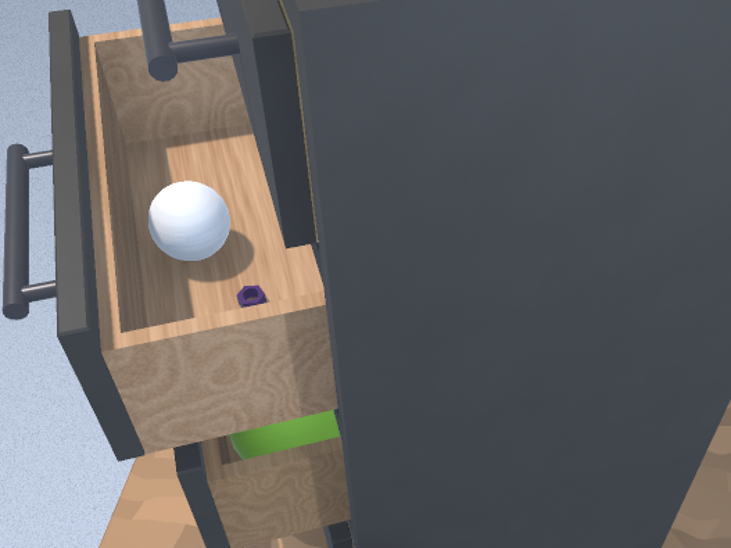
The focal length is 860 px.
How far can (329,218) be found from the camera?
29.0cm

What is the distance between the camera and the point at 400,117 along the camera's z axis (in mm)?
269

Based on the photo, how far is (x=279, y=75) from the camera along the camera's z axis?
0.914 ft

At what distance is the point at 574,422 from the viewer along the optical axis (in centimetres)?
42.5

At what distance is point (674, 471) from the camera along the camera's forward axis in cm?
49.4

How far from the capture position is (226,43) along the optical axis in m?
0.344

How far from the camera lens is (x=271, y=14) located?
0.903 ft

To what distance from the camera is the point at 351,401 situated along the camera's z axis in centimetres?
36.5

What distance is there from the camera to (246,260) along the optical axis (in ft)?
1.585
